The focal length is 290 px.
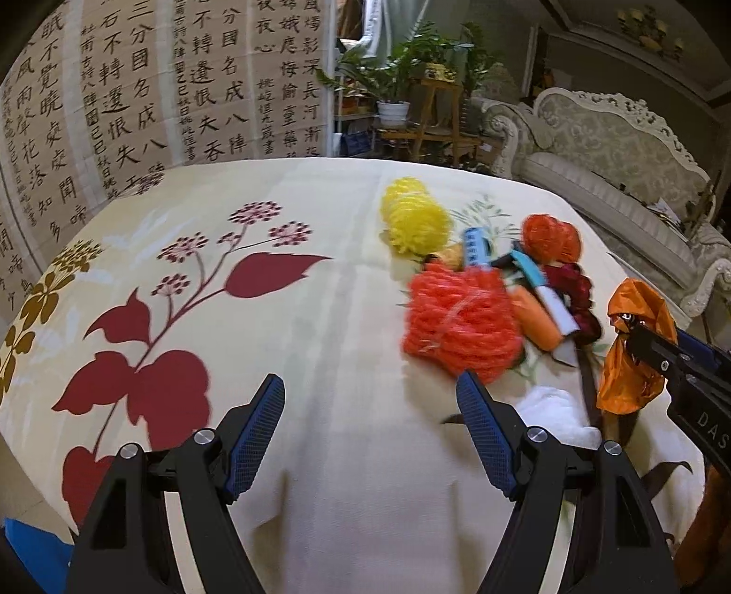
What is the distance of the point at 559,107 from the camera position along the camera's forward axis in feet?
4.732

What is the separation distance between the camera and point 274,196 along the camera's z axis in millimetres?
317

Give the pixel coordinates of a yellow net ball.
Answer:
(415, 219)

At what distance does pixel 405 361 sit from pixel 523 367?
0.262ft

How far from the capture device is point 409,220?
8.54 inches

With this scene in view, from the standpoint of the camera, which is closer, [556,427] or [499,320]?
[556,427]

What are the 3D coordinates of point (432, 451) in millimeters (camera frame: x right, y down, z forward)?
(34, 78, 128)

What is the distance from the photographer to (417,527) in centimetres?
9.9

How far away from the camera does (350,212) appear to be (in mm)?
292

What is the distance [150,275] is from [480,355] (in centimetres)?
27.0

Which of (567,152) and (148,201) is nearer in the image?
(148,201)

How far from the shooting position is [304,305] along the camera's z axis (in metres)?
0.194

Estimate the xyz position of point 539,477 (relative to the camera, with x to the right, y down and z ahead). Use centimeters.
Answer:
(4.3, 4.5, 5.1)

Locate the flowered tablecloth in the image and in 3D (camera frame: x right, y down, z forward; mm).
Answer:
(272, 318), at (-62, 14, 185)

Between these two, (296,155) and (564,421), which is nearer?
(564,421)

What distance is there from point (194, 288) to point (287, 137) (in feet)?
3.272

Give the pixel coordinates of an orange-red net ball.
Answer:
[460,323]

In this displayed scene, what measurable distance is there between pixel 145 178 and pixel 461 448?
0.618 m

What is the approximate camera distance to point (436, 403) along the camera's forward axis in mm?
147

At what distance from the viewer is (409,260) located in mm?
235
